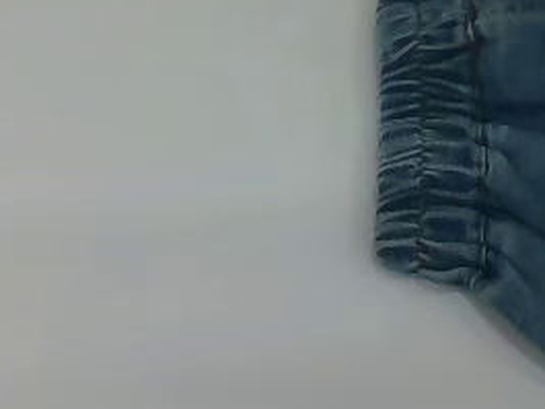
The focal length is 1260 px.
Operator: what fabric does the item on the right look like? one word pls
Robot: Denim
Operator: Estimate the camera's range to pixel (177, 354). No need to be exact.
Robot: Roughly 490 millimetres.
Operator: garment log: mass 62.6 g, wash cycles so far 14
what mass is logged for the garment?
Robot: 62.6 g
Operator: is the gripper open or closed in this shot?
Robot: Can't tell, no part of the gripper is visible in the photo.
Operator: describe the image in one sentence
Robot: Part of a blue denim garment with a gathered elastic waistband lies at the right side of a plain white surface.
